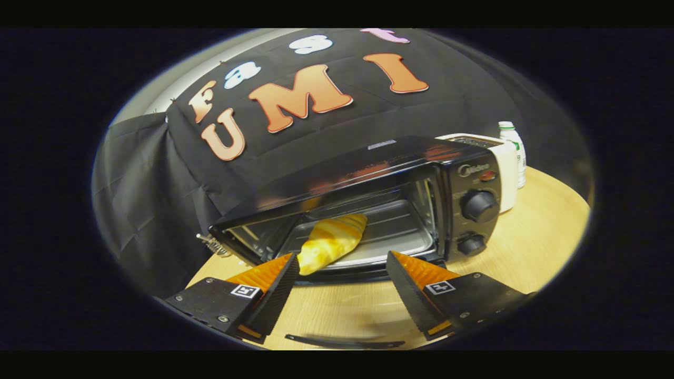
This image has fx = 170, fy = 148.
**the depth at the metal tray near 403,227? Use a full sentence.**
The metal tray near 403,227 lies at roughly 22.2cm from the camera.

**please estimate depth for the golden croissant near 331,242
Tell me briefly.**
The depth at the golden croissant near 331,242 is 19.9cm.

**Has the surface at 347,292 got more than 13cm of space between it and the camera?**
Yep

